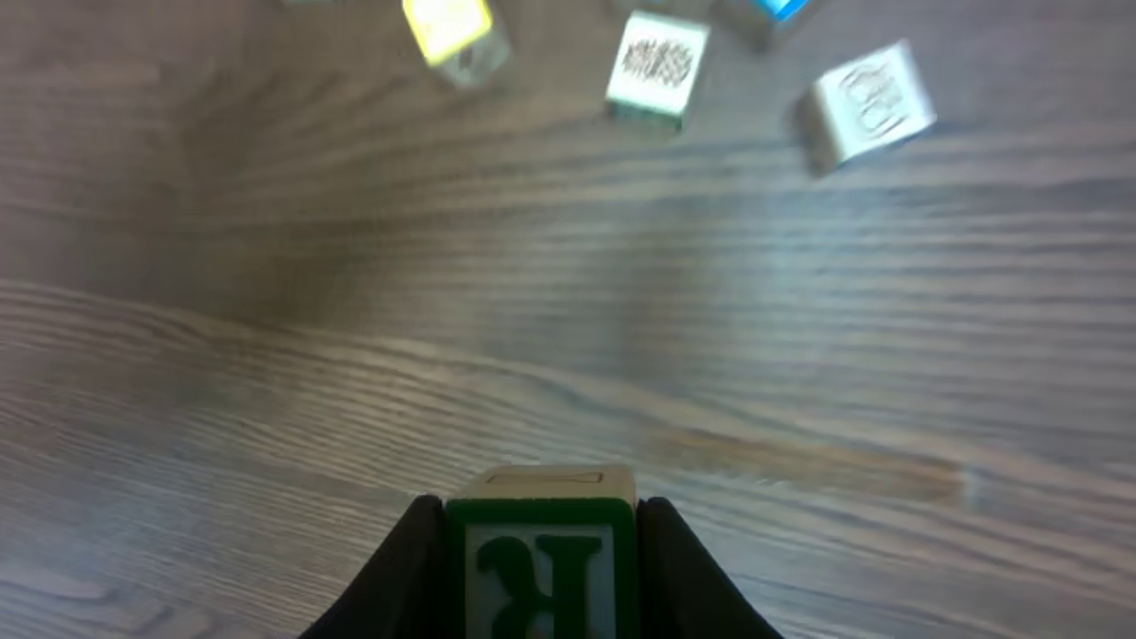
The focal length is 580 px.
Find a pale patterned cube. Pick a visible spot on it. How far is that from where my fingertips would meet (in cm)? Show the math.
Where the fingertips would meet: pixel (561, 528), depth ≈ 9.5 cm
Pale patterned cube: pixel (657, 68), depth ≈ 20.7 cm
Ahead = object depth - fingertip depth = 20.7 - 9.5 = 11.2 cm
Right of the fingertips ≈ 3.5 cm
Down from the fingertips ≈ -12.5 cm
Distance = √(ahead² + right² + down²) = √(11.2² + 3.5² + (-12.5)²) = 17.1 cm
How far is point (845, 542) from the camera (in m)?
0.231
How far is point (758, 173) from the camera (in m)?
0.230
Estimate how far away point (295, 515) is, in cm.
28.7
